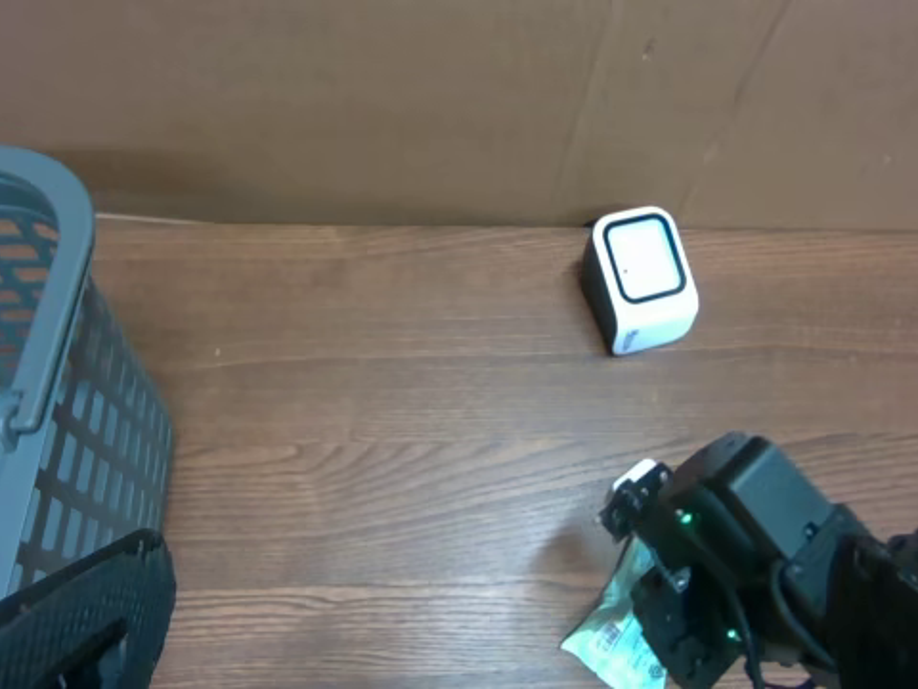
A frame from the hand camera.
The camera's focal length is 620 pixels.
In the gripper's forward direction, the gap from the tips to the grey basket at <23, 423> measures 17 cm.
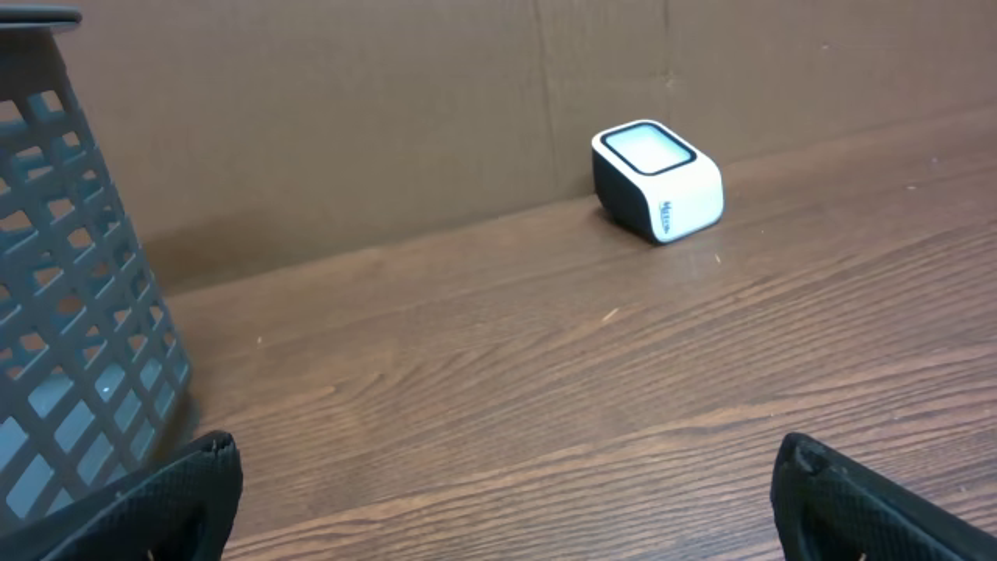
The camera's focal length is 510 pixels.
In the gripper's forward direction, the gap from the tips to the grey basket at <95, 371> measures 16 cm.
